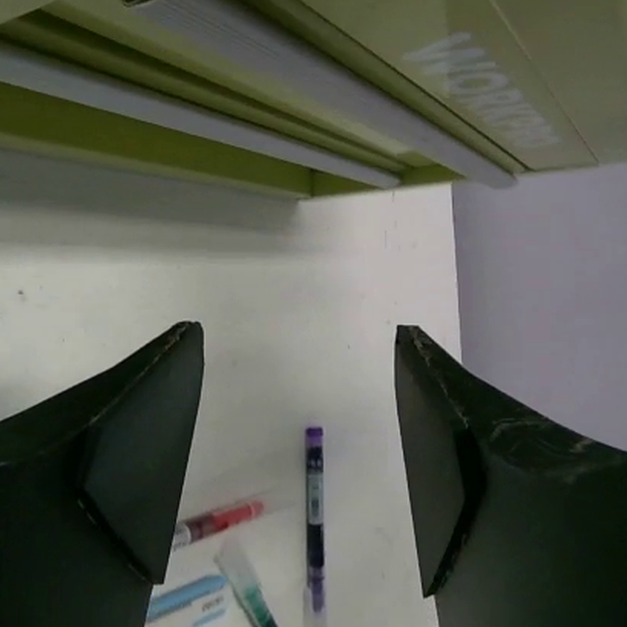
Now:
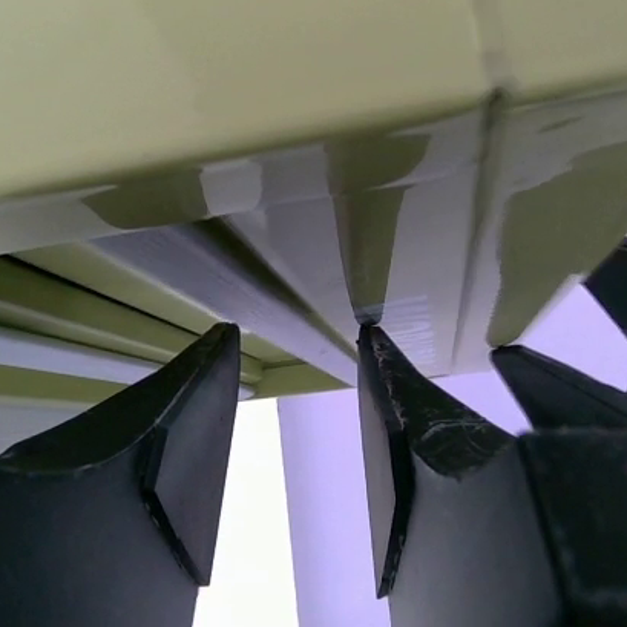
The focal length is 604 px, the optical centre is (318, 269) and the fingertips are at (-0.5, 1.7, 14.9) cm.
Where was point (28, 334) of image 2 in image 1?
[162, 96]
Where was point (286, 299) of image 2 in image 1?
[319, 55]
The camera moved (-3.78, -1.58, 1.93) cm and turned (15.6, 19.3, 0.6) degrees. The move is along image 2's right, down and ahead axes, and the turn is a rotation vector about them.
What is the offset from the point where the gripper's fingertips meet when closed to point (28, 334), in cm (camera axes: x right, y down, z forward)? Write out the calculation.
In image 1: (162, 96)
Lens distortion: small
Corrected for the turn = (162, 96) rotated by (-15.6, -19.3, -0.6) degrees = (-75, 256)
Shift in x = -75 - 28 = -103 px
Pixels from centre = -75 - 318 = -393 px
Depth = (focal length · move right - pixels from centre · move ahead) / shift = (604 · (-3.78) - (-393) · 1.93) / (-103) = (-2283.12 - (-758.49)) / (-103) = -1524.63 / (-103) = 14.8 cm
Right of the camera = (x - centre x) · depth / focal length = (28 - 318) · 14.8 / 604 = -7.1 cm
Down from the camera = (y - centre y) · depth / focal length = (334 - 269) · 14.8 / 604 = 1.6 cm
Offset = (right, down, depth) - fingertips = (-7.1, 1.6, 14.8) - (-0.5, 1.7, 14.9) = (-6.6, -0.1, -0.1) cm
Between the fingers? no
